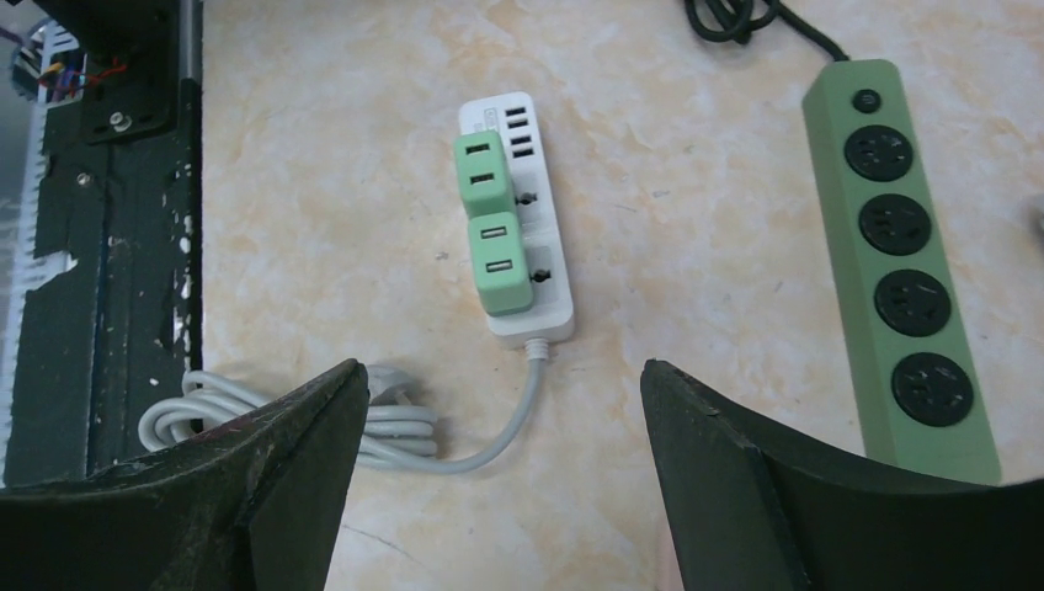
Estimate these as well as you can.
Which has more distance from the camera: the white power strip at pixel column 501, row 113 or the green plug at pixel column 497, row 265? white power strip
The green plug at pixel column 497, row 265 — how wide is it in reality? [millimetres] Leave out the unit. 25
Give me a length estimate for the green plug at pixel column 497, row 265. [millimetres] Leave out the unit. 51
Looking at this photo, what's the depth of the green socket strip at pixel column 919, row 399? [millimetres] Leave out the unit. 259
